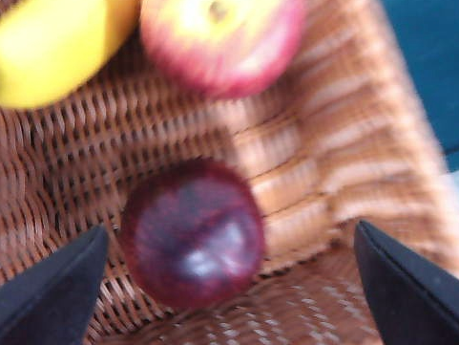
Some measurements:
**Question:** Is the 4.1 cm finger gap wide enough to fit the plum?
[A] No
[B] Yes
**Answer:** A

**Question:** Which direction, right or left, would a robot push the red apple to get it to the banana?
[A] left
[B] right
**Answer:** A

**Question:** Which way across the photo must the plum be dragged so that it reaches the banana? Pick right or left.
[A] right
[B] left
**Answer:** B

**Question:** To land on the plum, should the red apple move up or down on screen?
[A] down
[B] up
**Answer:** A

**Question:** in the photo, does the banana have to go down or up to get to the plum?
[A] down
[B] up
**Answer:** A

